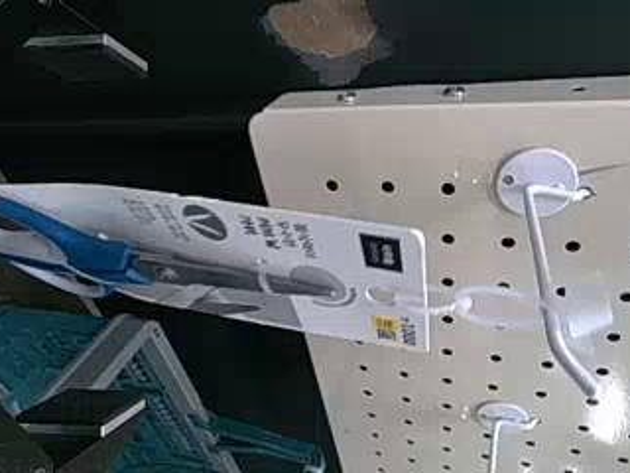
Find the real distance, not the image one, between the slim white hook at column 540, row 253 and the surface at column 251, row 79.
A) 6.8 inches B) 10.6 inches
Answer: A) 6.8 inches
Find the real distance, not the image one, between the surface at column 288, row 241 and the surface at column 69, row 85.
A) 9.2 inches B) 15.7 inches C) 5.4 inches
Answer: A) 9.2 inches
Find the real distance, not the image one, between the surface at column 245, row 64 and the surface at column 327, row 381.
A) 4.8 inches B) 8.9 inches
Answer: B) 8.9 inches
